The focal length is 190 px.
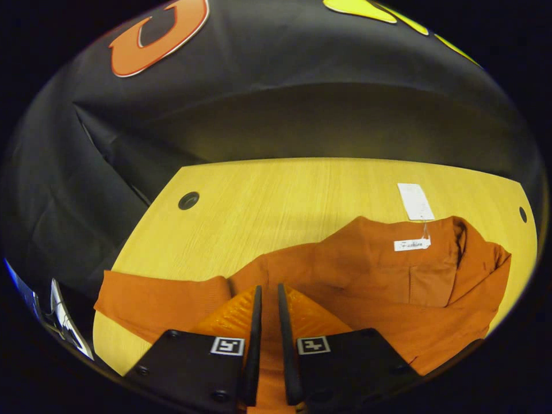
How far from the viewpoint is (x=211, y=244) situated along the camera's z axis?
272 mm

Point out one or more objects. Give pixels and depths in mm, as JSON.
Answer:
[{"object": "table", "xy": [275, 200], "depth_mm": 308}]

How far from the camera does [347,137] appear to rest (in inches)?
11.62

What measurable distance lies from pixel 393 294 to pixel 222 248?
0.24 metres

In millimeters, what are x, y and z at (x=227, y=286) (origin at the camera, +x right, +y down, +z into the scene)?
(-62, 115, 212)

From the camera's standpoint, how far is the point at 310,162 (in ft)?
1.18

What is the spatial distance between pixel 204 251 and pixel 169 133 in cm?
31.4

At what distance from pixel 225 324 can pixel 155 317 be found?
0.22m

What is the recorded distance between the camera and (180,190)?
408 mm

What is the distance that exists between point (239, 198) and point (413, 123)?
0.36 metres

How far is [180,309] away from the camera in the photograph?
7.68 inches

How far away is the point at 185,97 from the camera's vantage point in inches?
9.93

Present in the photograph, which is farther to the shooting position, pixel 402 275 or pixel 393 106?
pixel 393 106

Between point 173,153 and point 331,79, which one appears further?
point 173,153

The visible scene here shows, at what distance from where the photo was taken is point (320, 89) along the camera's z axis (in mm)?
223

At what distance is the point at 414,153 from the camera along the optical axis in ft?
0.91

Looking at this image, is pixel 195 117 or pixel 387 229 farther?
pixel 195 117

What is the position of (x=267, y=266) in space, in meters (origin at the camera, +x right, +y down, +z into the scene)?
(-0.010, 0.086, 0.223)
